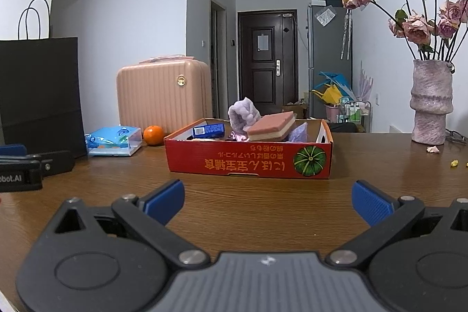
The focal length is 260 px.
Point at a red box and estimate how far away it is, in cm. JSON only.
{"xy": [261, 159], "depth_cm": 46.0}
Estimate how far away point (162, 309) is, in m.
0.036
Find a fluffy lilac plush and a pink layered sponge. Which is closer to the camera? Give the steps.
Fluffy lilac plush: at (244, 115), depth ≈ 56.9 cm
Pink layered sponge: at (273, 128), depth ≈ 48.1 cm
Comparison: 48.1 < 56.9
Answer: pink layered sponge
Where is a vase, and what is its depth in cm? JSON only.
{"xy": [432, 76], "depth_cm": 58.2}
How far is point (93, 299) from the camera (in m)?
0.033
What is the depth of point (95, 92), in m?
3.110
